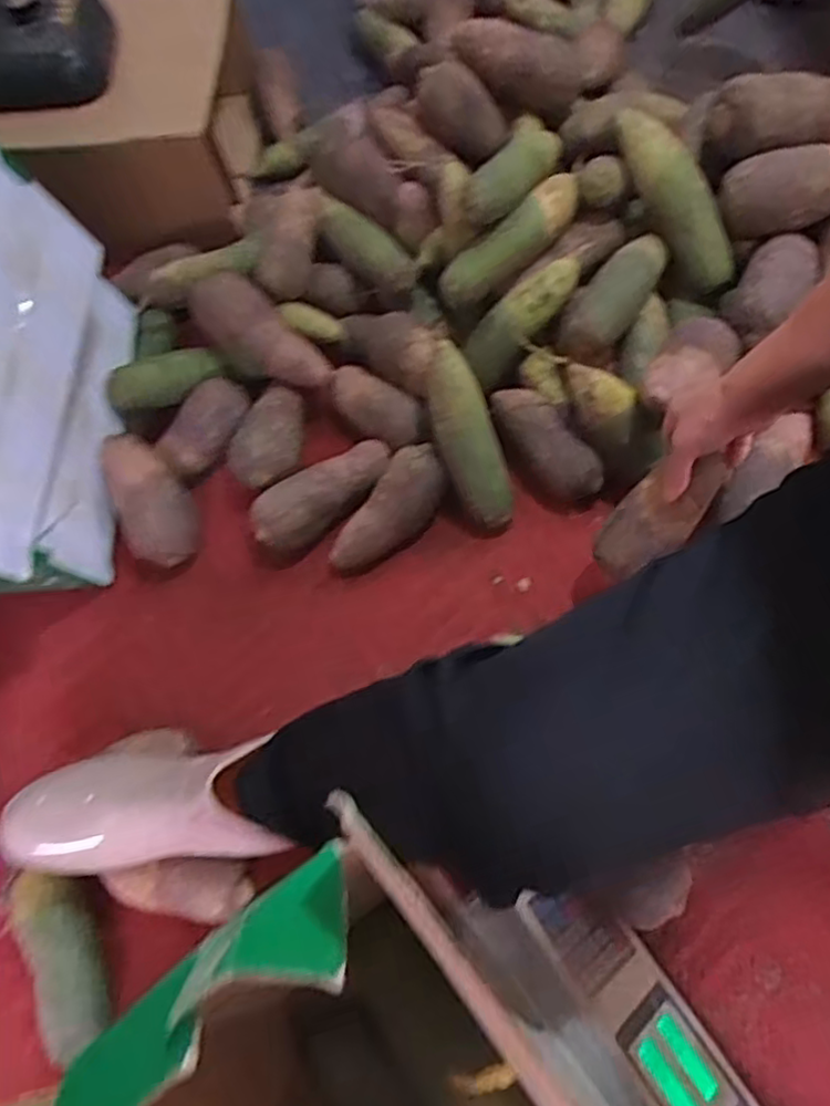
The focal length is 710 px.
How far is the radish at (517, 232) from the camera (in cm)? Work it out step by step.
Edge pixels: (444, 302), (577, 187)
Real size ≈ 19.1 cm
Size in pixels = sqrt((577 - 444)^2 + (302 - 187)^2) = 176 px
Depth = focal length * real size / size in pixels = 710 * 19.1 / 176 = 77.1 cm
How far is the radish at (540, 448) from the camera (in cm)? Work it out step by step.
Edge pixels: (494, 392), (591, 501)
Real size ≈ 15.8 cm
Size in pixels = sqrt((591 - 494)^2 + (501 - 392)^2) = 146 px
Depth = focal length * real size / size in pixels = 710 * 15.8 / 146 = 76.8 cm
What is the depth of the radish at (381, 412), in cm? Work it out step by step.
Edge pixels: (329, 385), (421, 436)
Real size ≈ 11.7 cm
Size in pixels = sqrt((421 - 329)^2 + (436 - 385)^2) = 105 px
Depth = focal length * real size / size in pixels = 710 * 11.7 / 105 = 79.1 cm
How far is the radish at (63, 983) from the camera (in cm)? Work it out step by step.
Edge pixels: (17, 871), (73, 1061)
Real size ≈ 16.5 cm
Size in pixels = sqrt((73 - 17)^2 + (1061 - 871)^2) = 198 px
Depth = focal length * real size / size in pixels = 710 * 16.5 / 198 = 59.2 cm
